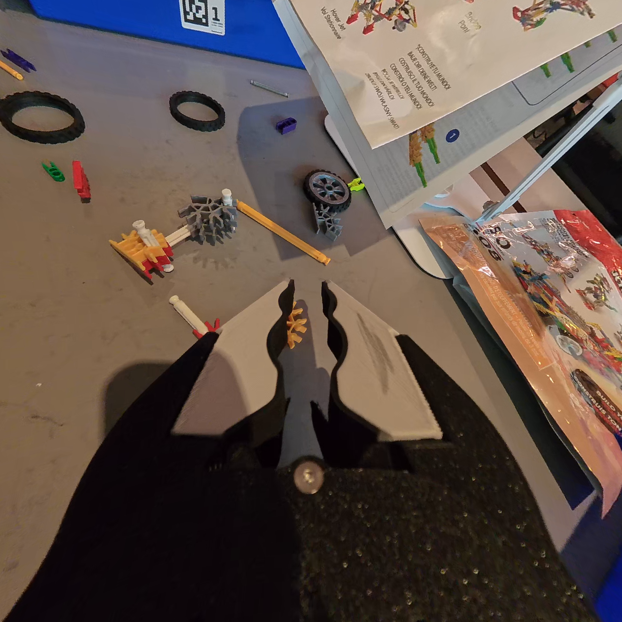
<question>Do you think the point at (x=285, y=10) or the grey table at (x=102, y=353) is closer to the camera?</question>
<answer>The grey table at (x=102, y=353) is nearer.</answer>
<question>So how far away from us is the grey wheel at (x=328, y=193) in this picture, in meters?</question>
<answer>0.233 m or so.</answer>
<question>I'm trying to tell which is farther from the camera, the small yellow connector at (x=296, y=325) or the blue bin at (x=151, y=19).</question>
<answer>The blue bin is further away.</answer>
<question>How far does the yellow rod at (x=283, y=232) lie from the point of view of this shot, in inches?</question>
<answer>Roughly 7.9 in from the viewpoint.</answer>
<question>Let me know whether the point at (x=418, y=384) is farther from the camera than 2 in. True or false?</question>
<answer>True.</answer>
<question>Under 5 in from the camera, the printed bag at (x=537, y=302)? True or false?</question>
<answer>False.</answer>
